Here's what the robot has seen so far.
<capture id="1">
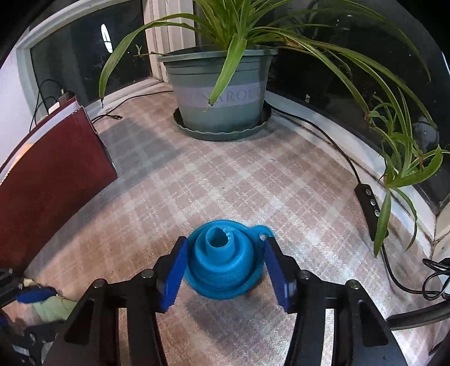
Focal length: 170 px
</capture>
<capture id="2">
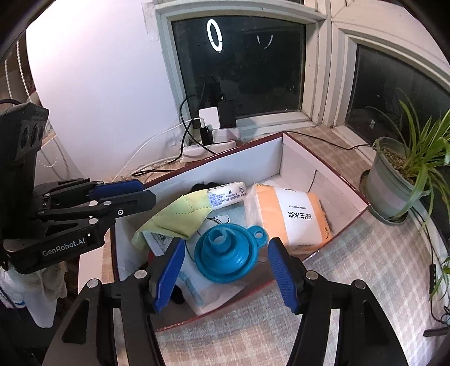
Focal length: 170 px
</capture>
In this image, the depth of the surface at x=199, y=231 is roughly 7.7 inches.
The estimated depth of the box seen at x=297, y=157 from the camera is 10.4 inches.
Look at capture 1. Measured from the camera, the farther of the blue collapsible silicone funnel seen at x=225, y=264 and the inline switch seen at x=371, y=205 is the inline switch.
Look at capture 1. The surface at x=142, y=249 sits 5.1 inches from the camera.
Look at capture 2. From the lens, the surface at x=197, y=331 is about 7.0 inches away.
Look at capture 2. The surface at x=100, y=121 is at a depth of 10.8 inches.
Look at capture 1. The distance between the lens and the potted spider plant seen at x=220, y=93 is 4.2 inches.
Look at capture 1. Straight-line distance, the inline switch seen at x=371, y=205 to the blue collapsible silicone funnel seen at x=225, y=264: 6.4 inches.
